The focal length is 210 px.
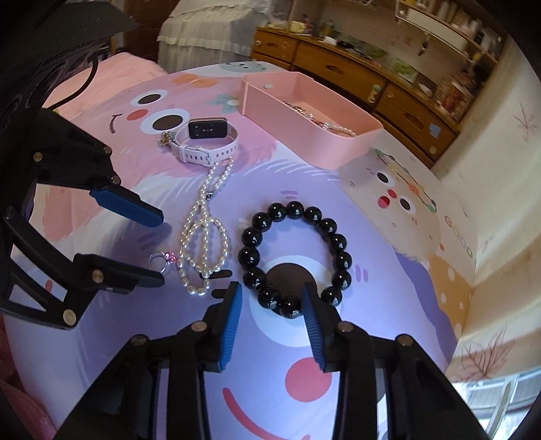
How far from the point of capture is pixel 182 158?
175 mm

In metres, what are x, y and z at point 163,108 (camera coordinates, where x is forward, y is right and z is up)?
(0.234, -0.159, 0.185)

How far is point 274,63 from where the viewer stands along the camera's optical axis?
86.5 cm

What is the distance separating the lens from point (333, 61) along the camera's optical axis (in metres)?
0.651

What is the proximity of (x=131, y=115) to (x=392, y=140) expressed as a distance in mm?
439

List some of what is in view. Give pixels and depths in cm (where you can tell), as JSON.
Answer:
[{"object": "wooden dresser", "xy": [355, 77], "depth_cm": 63.8}, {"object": "black bead bracelet", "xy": [293, 257]}]

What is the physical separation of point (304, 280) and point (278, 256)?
27 mm

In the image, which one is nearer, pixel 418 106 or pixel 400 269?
pixel 400 269

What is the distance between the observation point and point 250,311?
0.129 meters

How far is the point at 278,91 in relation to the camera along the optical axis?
282mm

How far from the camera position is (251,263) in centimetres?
13.6

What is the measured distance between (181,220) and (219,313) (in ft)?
0.307

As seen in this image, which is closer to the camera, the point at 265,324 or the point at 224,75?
the point at 265,324

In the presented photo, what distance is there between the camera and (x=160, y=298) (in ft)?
0.396

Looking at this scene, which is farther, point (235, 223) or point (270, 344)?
point (235, 223)

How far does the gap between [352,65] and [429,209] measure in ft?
2.562

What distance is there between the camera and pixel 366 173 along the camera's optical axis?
0.230 metres

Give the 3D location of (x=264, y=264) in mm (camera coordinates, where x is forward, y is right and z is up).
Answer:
(148, -5, -22)
